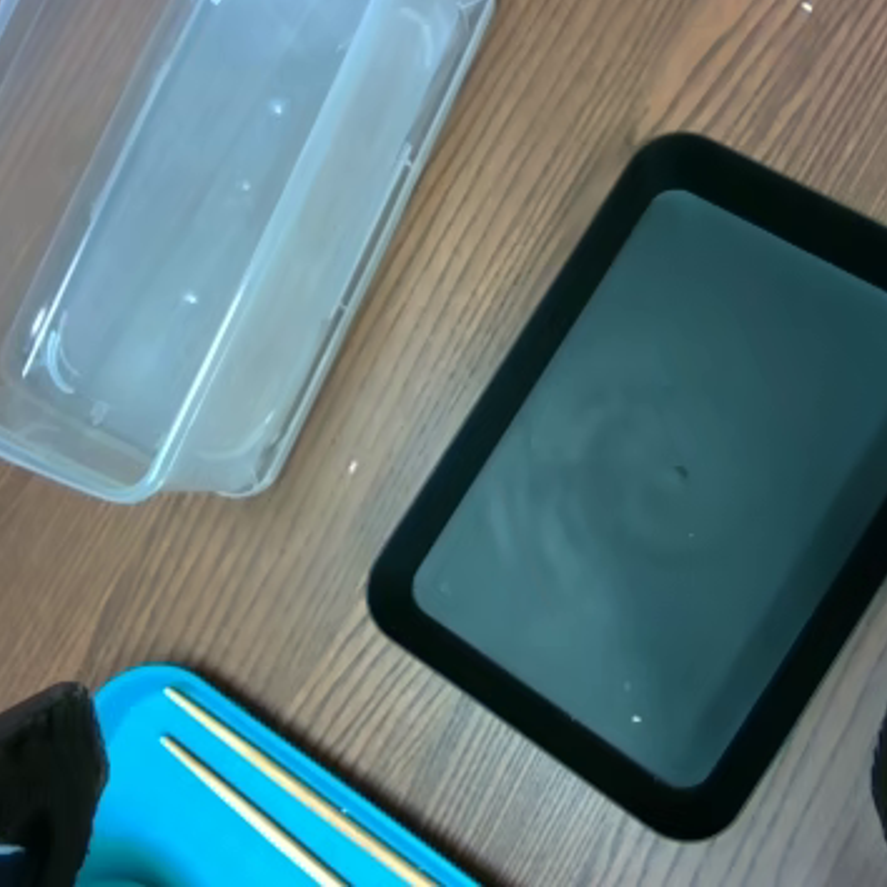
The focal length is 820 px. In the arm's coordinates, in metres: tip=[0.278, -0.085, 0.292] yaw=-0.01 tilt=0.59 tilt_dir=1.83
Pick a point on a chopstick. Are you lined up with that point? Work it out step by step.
Chopstick: at (271, 833)
Where the gripper would land: (600, 591)
Offset right in the picture ~ -0.162 m
Offset up in the picture ~ -0.121 m
Picture right, in the arm's axes = (cos(yaw), sin(yaw)) = (cos(-0.01), sin(-0.01)) = (1.000, -0.010)
Picture up, in the arm's axes = (-sin(yaw), cos(yaw)) = (0.010, 1.000)
Move = offset right * picture right + offset up * picture up = -0.162 * (1.000, -0.010) + (-0.121) * (0.010, 1.000) = (-0.163, -0.119) m
New position = tip + move = (0.278, -0.085) + (-0.163, -0.119) = (0.115, -0.204) m
Distance to move = sqrt((-0.163)**2 + (-0.119)**2) = 0.202 m
Lined up (within 0.02 m)? 0.202 >= 0.02, so no
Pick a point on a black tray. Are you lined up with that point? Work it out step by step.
Black tray: at (710, 407)
Where the gripper would land: (600, 591)
Offset right in the picture ~ 0.054 m
Offset up in the picture ~ 0.087 m
Picture right, in the arm's axes = (cos(yaw), sin(yaw)) = (cos(-0.01), sin(-0.01)) = (1.000, -0.010)
Picture up, in the arm's axes = (-sin(yaw), cos(yaw)) = (0.010, 1.000)
Move = offset right * picture right + offset up * picture up = 0.054 * (1.000, -0.010) + 0.087 * (0.010, 1.000) = (0.055, 0.086) m
New position = tip + move = (0.278, -0.085) + (0.055, 0.086) = (0.333, 0.001) m
Distance to move = sqrt(0.055**2 + 0.086**2) = 0.102 m
Lined up (within 0.02 m)? 0.102 >= 0.02, so no
